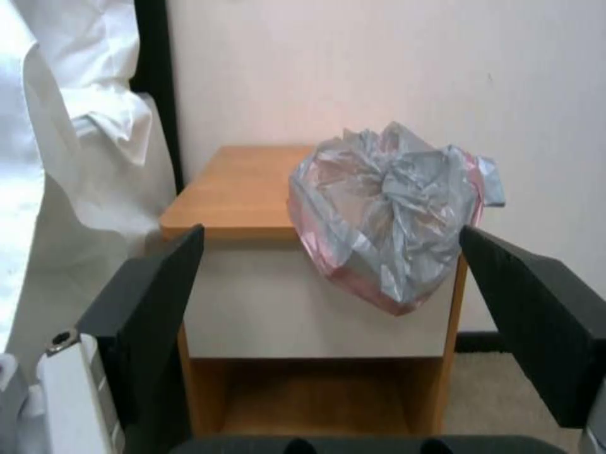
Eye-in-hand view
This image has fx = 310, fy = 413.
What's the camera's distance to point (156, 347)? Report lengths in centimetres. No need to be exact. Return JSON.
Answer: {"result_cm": 9}
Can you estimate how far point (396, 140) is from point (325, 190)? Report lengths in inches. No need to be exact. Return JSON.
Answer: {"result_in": 5}
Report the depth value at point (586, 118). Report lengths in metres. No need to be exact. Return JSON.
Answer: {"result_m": 0.65}
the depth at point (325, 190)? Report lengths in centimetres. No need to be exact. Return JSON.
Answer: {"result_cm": 37}
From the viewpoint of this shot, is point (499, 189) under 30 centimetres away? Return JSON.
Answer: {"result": false}
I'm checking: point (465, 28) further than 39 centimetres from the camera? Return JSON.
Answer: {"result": true}
